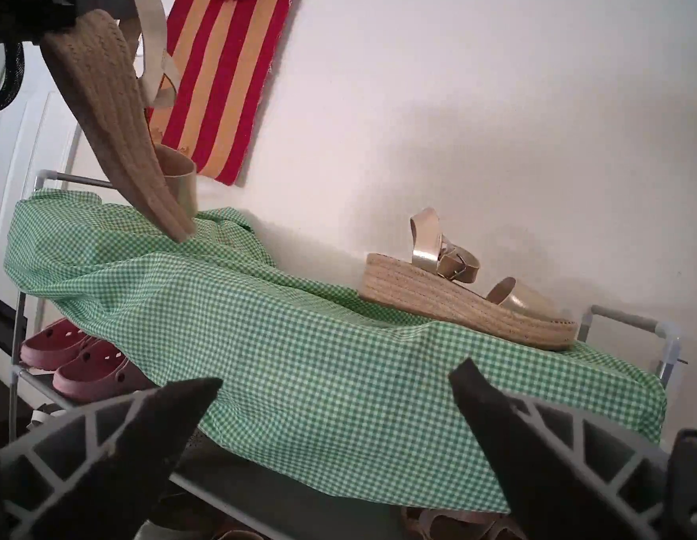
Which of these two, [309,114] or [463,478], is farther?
[309,114]

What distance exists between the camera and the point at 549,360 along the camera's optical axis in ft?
1.027

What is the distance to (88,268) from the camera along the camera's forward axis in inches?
17.85

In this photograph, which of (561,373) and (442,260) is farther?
(442,260)

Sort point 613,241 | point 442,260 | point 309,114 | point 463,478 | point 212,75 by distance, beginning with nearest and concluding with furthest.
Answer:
point 463,478
point 442,260
point 613,241
point 309,114
point 212,75

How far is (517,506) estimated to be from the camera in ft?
0.269

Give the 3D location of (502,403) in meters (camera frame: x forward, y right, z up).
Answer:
(0.088, 0.036, -0.031)

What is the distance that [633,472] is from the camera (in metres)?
0.062

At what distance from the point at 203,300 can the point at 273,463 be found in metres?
0.177

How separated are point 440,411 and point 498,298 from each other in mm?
174

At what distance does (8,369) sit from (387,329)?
1.353 meters

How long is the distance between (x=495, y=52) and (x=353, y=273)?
0.462 m

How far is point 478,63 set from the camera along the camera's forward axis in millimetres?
656

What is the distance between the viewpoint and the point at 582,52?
60.1 centimetres

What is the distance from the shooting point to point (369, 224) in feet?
2.311

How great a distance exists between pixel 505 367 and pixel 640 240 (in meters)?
0.429

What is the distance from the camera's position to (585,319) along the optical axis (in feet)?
1.808

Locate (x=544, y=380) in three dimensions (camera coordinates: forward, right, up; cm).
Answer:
(31.0, 16.3, -9.1)

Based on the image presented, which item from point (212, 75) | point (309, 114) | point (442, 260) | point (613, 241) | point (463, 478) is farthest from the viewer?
point (212, 75)

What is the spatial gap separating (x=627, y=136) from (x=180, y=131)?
881mm

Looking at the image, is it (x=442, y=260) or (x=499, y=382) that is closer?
(x=499, y=382)

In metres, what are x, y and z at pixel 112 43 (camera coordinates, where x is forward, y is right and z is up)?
(0.284, -0.193, 0.188)

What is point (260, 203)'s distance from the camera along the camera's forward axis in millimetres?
777
